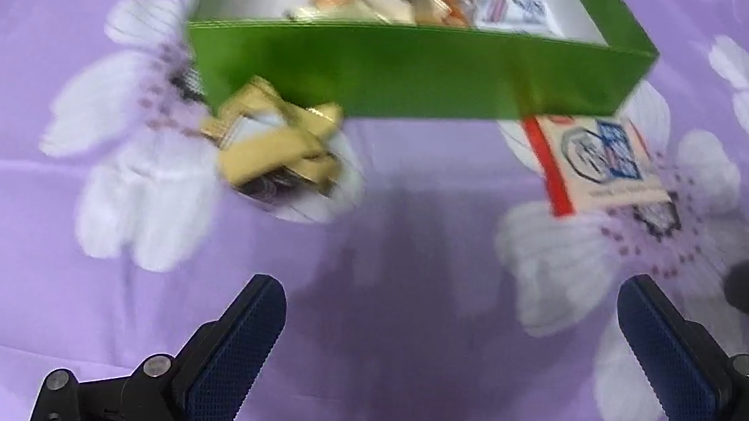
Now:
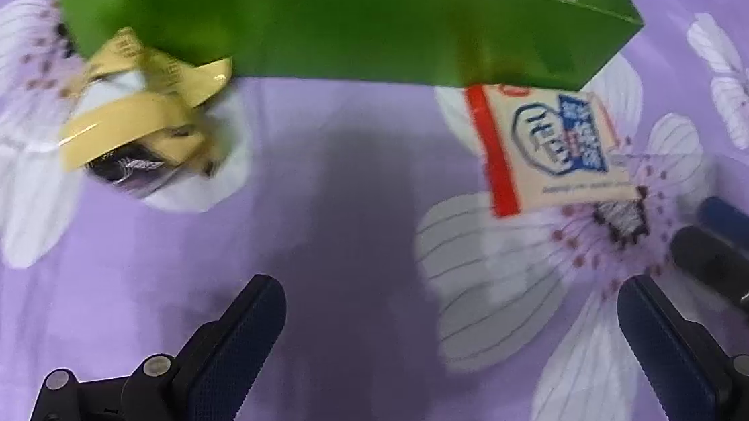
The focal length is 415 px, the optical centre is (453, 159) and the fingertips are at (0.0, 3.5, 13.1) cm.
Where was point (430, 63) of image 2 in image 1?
[492, 102]
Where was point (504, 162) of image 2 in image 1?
[558, 176]
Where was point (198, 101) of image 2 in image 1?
[319, 134]
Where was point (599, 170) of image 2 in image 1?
[635, 178]
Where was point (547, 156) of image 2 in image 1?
[592, 169]
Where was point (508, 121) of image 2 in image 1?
[559, 144]
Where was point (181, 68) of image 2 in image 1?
[296, 110]
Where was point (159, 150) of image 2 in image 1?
[298, 171]
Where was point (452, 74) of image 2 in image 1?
[510, 109]
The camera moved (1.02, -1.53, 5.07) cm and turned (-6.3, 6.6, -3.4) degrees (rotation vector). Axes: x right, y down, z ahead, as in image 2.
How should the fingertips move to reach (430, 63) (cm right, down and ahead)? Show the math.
Same point in image 1: (492, 102)
Lens distortion: too large to triangulate
Depth by eye ~ 19.0 cm
Right of the camera = (x - centre x) * depth / focal length = (430 - 453) * 19.0 / 415 = -1.1 cm
Down from the camera = (y - centre y) * depth / focal length = (63 - 159) * 19.0 / 415 = -4.4 cm
From the fingertips = (right, down, depth) - fingertips = (-1.1, -4.4, 19.0) - (0.0, 3.5, 13.1) = (-1.1, -7.9, 5.9) cm
Would the fingertips close on that exact spot? no
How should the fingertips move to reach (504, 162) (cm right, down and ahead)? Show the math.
Same point in image 1: (558, 176)
Lens distortion: small
Without the rotation = (558, 176) rotated by (6.3, -6.6, 3.4) degrees = (509, 135)
Parallax in y = 135 - 162 = -27 px
Pixels from centre = 135 - 159 = -24 px
Depth = (focal length * move down - pixels from centre * move ahead) / parallax = (415 * (-1.53) - (-24) * 5.07) / (-27) = (-634.95 - (-121.68)) / (-27) = -513.27 / (-27) = 19.0 cm
Right of the camera = (x - centre x) * depth / focal length = (504 - 453) * 19.0 / 415 = 2.3 cm
Down from the camera = (y - centre y) * depth / focal length = (162 - 159) * 19.0 / 415 = 0.1 cm
From the fingertips = (right, down, depth) - fingertips = (2.3, 0.1, 19.0) - (0.0, 3.5, 13.1) = (2.3, -3.4, 5.9) cm
Would the fingertips close on that exact spot? no
